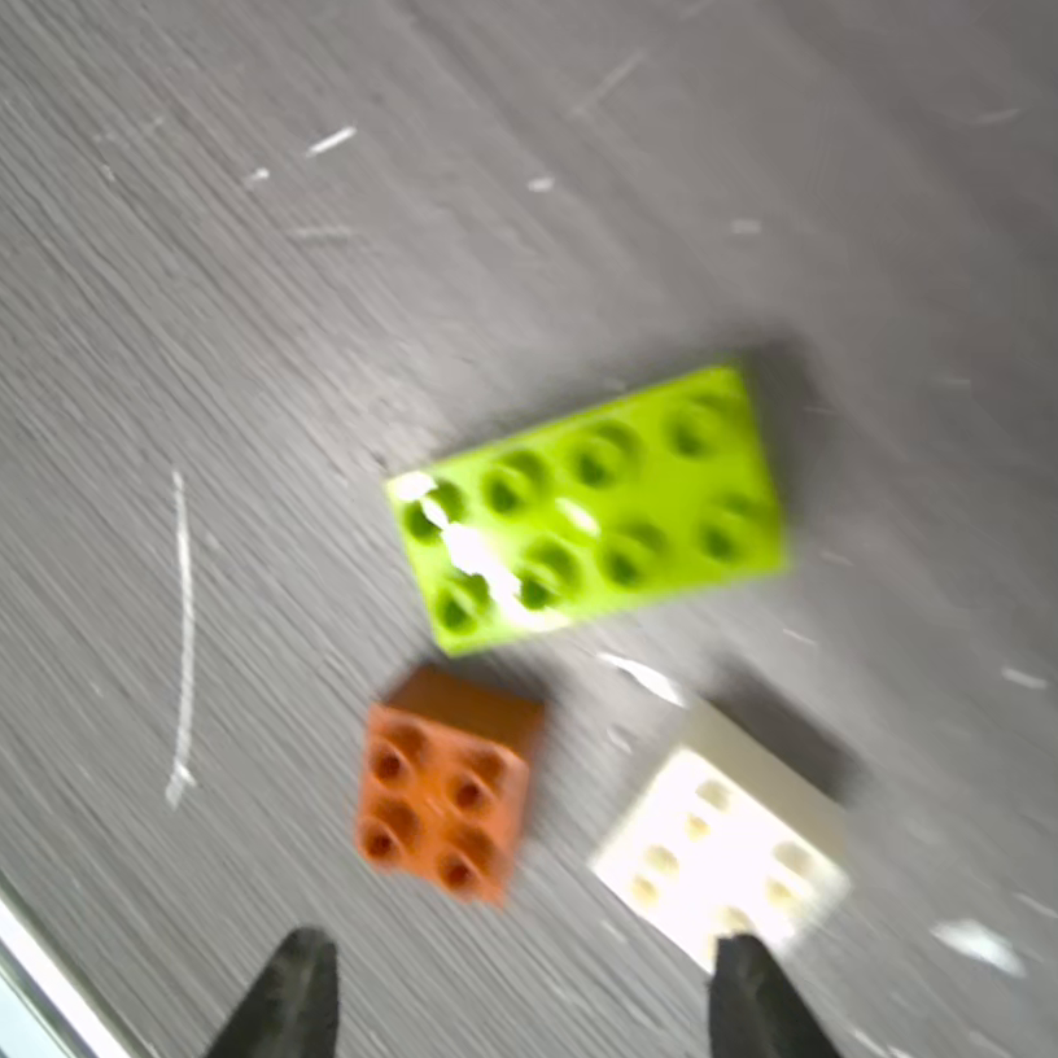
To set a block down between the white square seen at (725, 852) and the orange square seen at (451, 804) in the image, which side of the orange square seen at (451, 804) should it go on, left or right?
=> Right
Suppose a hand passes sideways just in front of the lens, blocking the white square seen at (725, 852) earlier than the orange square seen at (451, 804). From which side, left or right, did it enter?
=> Right
